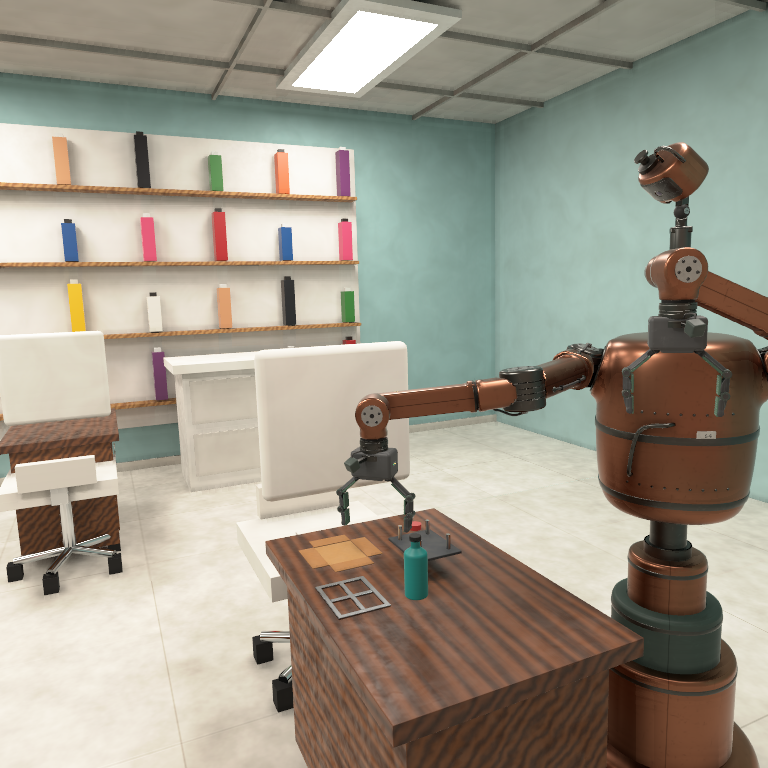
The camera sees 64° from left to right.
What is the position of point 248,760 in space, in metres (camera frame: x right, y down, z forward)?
(-0.448, 1.244, 2.024)

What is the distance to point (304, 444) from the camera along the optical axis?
2090 millimetres

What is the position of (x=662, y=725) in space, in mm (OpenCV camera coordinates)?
(754, 924, 1657)

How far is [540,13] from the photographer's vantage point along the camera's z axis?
402.3cm

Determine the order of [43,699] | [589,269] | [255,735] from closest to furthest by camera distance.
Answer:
[255,735] < [43,699] < [589,269]

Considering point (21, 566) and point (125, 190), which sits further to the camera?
point (125, 190)

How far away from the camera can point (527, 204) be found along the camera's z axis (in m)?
6.286

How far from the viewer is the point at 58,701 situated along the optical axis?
2.350 metres

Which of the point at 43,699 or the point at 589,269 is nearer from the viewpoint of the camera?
the point at 43,699

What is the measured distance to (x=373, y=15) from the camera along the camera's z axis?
149.94 inches

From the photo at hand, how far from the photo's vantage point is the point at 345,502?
1.405 m

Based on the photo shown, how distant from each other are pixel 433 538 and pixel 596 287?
4.345 meters

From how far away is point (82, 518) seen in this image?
3627 mm

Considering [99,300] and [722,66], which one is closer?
[722,66]

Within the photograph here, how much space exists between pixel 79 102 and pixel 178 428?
285.5 cm

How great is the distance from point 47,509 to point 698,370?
3484 millimetres

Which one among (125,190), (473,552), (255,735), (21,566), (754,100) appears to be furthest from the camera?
(125,190)

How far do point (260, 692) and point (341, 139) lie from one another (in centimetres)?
507.7

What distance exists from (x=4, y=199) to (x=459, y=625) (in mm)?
5049

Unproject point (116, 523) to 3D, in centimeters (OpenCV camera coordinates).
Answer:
(-162.1, 84.5, 371.1)

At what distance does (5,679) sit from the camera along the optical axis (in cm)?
249.7

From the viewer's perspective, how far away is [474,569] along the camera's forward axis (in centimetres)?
171.9

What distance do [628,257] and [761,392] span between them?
394.1 cm
